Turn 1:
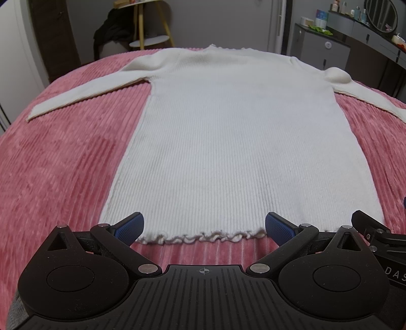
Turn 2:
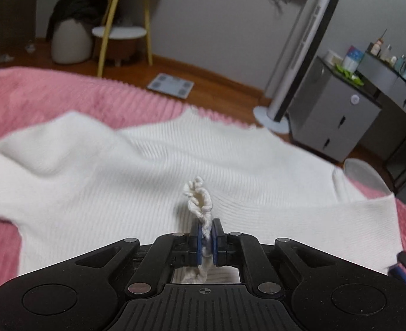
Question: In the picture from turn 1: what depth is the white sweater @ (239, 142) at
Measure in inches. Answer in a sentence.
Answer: The distance between the lens and the white sweater @ (239, 142) is 10.3 inches.

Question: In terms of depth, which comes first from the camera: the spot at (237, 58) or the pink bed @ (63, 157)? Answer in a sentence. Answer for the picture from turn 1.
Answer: Between the spot at (237, 58) and the pink bed @ (63, 157), the one closer to the camera is the pink bed @ (63, 157).

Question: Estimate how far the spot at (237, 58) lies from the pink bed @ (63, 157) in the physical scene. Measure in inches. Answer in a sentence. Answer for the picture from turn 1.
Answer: The estimated distance from the spot at (237, 58) to the pink bed @ (63, 157) is 17.8 inches.

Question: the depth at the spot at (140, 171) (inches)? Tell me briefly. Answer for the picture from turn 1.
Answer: The depth at the spot at (140, 171) is 9.3 inches.

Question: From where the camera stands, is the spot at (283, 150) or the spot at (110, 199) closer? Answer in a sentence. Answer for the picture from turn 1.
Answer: Looking at the spot at (283, 150) and the spot at (110, 199), what sits nearer the lens is the spot at (110, 199).

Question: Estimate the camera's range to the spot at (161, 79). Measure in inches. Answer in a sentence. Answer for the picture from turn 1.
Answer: The spot at (161, 79) has a depth from the camera of 15.1 inches.

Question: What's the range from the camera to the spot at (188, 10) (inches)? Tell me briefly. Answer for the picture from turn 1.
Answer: The depth of the spot at (188, 10) is 53.3 inches.

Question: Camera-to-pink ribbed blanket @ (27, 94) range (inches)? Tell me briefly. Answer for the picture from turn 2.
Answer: The depth of the pink ribbed blanket @ (27, 94) is 10.5 inches.

